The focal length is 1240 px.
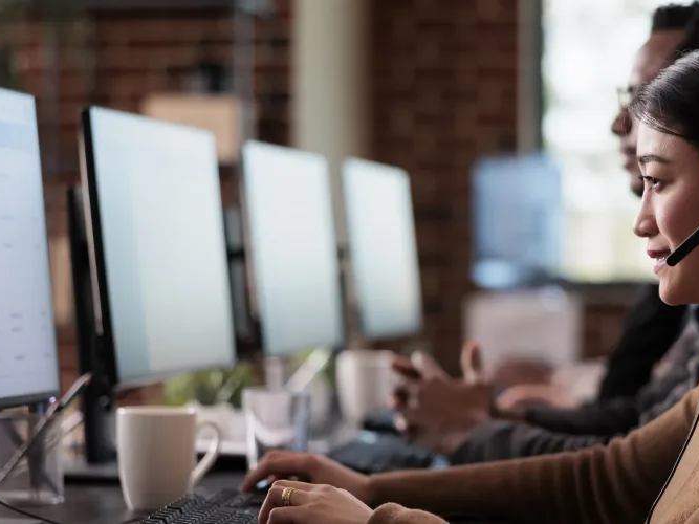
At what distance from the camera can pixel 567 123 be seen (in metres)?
4.94

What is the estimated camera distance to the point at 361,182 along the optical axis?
253 centimetres

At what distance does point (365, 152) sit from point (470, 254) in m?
0.58

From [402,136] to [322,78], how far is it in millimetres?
785

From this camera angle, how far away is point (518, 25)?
4.88 metres

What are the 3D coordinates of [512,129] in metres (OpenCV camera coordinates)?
(0.65, -0.53, 4.90)

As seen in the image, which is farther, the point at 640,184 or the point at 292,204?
the point at 292,204

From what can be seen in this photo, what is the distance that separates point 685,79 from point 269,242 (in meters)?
1.04

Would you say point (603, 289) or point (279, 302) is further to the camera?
point (603, 289)

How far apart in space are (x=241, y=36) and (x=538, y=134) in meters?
1.53

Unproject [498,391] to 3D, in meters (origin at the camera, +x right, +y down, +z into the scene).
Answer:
(0.33, 0.29, 2.78)

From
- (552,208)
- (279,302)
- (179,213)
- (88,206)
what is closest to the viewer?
(88,206)

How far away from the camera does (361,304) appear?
2432 mm

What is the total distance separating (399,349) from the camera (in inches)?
192

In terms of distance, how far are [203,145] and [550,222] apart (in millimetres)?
3178

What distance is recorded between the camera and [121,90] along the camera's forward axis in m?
4.10

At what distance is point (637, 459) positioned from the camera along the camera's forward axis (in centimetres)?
130

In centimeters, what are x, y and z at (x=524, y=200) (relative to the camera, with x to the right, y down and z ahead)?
(67, -24, 475)

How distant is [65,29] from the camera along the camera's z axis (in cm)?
407

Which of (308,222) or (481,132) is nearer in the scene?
(308,222)

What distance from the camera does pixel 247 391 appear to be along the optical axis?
158 centimetres

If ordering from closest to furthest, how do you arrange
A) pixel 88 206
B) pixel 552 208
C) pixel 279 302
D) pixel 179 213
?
1. pixel 88 206
2. pixel 179 213
3. pixel 279 302
4. pixel 552 208

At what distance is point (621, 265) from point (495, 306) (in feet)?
2.94
